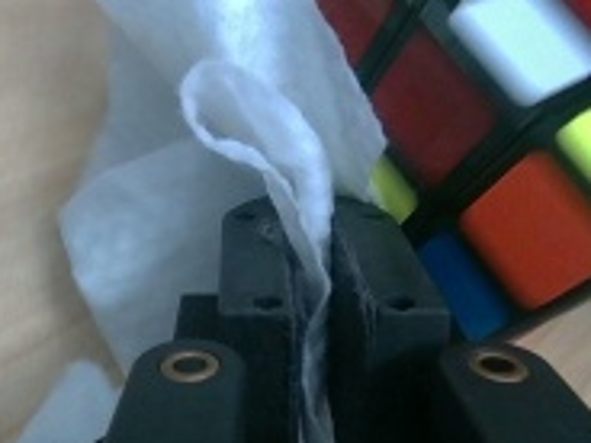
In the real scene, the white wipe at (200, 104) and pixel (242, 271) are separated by 0.9 inches, point to point.
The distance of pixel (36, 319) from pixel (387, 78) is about 2.5 inches.
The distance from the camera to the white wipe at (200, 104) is 3.3 inches.
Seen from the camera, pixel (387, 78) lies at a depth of 3.4 inches.
